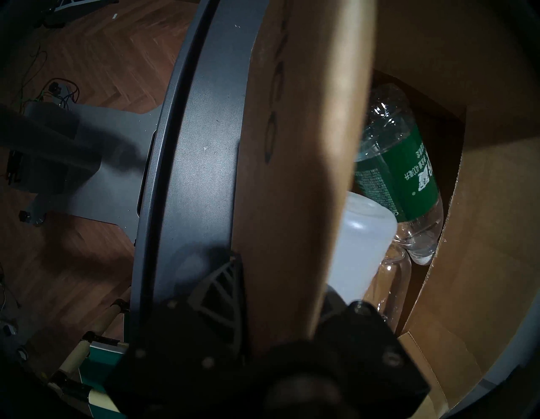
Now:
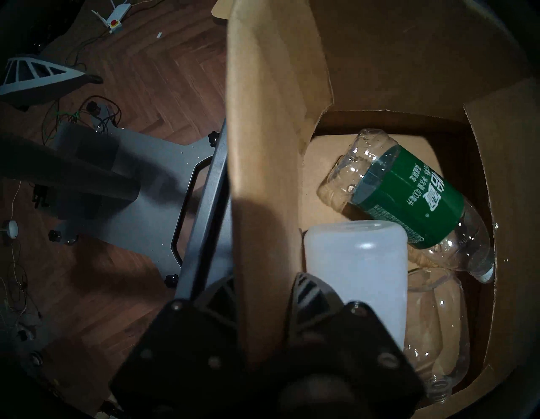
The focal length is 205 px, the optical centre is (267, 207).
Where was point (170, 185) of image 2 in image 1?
[130, 152]
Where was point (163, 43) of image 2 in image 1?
[119, 23]
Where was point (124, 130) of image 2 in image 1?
[83, 105]
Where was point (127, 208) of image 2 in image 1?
[90, 180]
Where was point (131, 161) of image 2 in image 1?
[92, 134]
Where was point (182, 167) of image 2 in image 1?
[140, 135]
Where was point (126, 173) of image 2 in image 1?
[87, 145]
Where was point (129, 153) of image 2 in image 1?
[89, 126]
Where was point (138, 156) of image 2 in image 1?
[97, 128]
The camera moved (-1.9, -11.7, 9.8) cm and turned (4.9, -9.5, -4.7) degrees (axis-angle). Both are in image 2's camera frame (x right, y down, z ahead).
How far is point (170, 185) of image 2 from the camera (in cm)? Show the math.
Same point in image 1: (130, 152)
Lens distortion: too large to triangulate
Estimated depth ≈ 92.7 cm
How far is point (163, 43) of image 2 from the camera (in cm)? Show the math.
Same point in image 1: (119, 23)
Lens distortion: too large to triangulate
Estimated depth ≈ 105.1 cm
